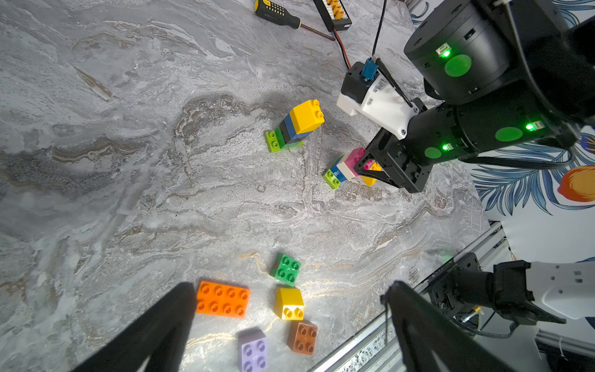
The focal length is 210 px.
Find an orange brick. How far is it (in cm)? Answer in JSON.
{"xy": [224, 300], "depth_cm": 25.4}
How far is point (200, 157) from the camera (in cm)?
29.1
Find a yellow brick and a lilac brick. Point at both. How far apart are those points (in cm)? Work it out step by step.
Yellow brick: pixel (288, 301), depth ≈ 27.5 cm
Lilac brick: pixel (257, 344), depth ≈ 25.3 cm
Gap in the image plane ≈ 5.2 cm
Depth gap = 27.5 - 25.3 = 2.2 cm
Straight-line distance = √(gap in the image plane² + depth gap²) = √(5.2² + 2.2²) = 5.6 cm
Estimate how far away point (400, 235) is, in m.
0.427
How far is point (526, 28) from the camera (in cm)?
13.9
